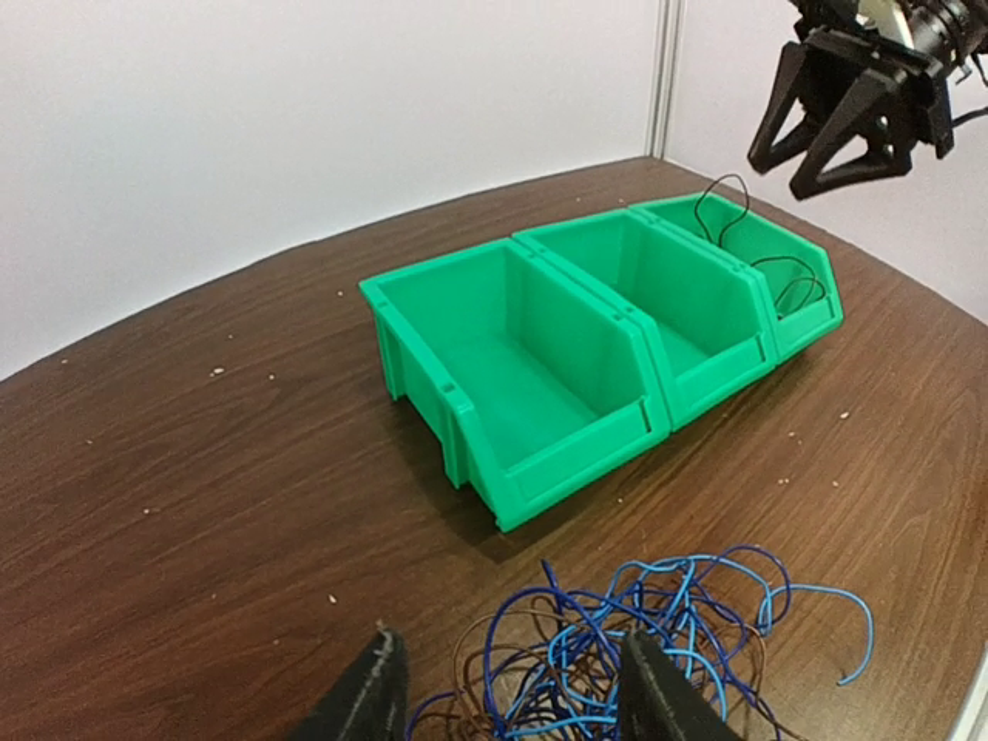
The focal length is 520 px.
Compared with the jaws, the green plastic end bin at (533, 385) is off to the right.
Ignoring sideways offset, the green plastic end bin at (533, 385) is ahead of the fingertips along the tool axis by 273 mm.
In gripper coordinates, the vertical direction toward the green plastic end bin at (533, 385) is down.
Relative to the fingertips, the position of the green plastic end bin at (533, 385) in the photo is higher.
